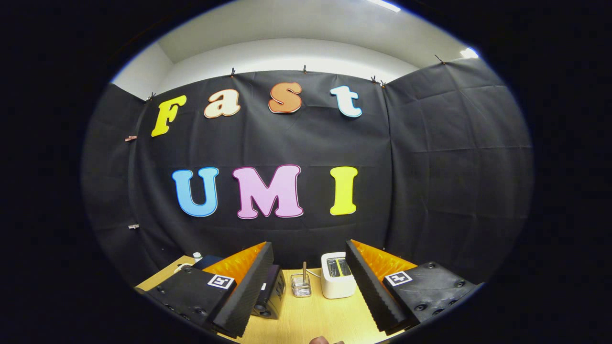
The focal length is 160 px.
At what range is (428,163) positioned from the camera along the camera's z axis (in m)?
0.733

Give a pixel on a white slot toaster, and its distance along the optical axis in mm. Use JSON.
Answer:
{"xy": [337, 276], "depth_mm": 433}

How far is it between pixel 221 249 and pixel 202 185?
0.450 meters

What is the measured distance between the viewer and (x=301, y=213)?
831mm

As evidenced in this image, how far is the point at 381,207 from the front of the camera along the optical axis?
36.82 inches

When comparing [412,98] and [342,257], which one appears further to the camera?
[412,98]

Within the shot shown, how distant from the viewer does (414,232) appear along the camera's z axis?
786mm

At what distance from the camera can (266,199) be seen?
2.611ft

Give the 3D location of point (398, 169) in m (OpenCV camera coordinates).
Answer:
(0.598, -0.065, 0.938)

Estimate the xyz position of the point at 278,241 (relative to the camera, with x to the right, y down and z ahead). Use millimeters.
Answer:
(-176, 405, 806)

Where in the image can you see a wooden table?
[311, 320]

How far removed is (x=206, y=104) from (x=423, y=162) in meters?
1.393

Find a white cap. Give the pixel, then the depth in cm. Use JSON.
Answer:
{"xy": [197, 256], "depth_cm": 50.1}

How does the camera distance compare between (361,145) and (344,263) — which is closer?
(344,263)

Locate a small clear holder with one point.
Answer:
[300,285]

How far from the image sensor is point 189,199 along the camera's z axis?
0.708m

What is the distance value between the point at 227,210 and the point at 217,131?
513 mm

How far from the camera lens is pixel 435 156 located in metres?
0.680

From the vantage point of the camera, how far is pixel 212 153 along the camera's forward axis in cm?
73.7

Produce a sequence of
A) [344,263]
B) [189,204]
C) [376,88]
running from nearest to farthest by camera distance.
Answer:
[344,263] → [189,204] → [376,88]

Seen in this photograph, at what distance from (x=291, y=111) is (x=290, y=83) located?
25.1 cm

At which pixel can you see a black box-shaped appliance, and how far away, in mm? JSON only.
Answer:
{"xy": [271, 292], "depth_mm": 329}
